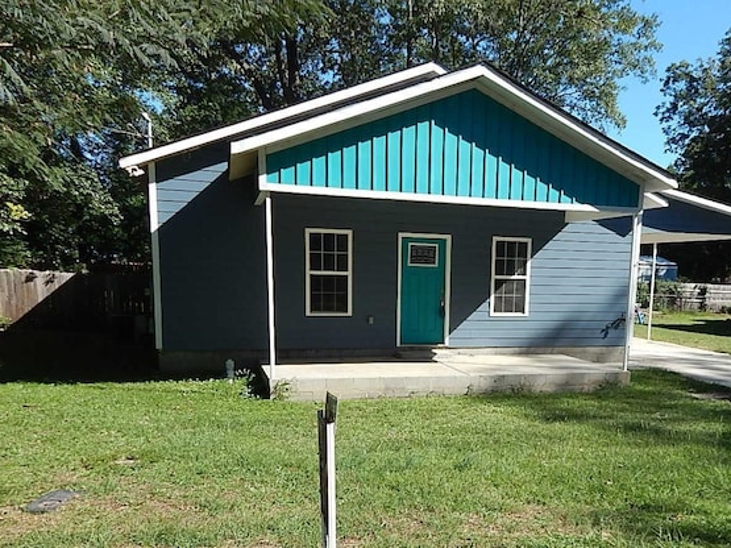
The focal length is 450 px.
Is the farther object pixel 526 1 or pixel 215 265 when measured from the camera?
pixel 526 1

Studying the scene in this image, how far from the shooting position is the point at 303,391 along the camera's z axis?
597 centimetres

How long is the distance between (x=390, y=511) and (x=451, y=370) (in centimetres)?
383

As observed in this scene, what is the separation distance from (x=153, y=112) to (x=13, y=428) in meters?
11.6

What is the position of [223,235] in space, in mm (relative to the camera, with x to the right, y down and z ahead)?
(-2266, -622, 7381)

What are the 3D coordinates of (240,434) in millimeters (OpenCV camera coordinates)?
(-1262, 1621, 4668)

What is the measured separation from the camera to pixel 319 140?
222 inches

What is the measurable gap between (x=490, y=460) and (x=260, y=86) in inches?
727

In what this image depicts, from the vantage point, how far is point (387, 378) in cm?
620

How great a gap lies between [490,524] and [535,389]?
13.3 ft

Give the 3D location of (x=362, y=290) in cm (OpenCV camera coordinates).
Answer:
(-4, 29, 792)

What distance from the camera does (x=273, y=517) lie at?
3023 millimetres

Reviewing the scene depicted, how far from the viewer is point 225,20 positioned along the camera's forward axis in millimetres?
4560

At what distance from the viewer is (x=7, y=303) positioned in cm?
1125

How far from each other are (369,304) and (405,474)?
4.44 m

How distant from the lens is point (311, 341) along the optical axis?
774 centimetres

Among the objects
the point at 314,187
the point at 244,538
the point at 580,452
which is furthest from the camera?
the point at 314,187

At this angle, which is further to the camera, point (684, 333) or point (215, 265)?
point (684, 333)

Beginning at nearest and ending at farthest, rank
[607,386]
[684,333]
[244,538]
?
[244,538], [607,386], [684,333]

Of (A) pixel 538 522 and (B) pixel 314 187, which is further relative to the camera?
(B) pixel 314 187

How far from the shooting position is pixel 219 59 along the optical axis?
670 inches

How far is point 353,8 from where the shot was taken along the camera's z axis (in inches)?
658

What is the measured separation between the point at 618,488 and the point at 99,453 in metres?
4.43
